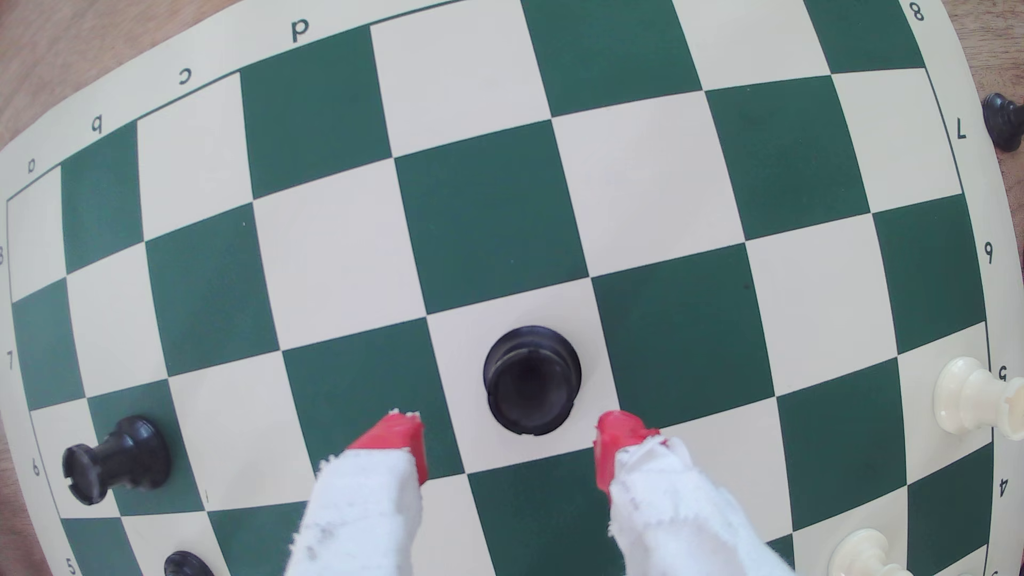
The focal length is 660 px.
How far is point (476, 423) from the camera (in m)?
0.146
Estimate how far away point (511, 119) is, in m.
0.145
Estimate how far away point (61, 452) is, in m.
0.147
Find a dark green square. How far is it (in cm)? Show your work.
Position in the image: (485, 191)
Endpoints: (410, 235), (569, 197)
Apparent size = sqrt((569 - 410)^2 + (235 - 197)^2) = 163 px
Actual size ≈ 3.7 cm
Distance from the camera = focal length * actual size / apparent size = 660 * 3.7 / 163 = 15.0 cm
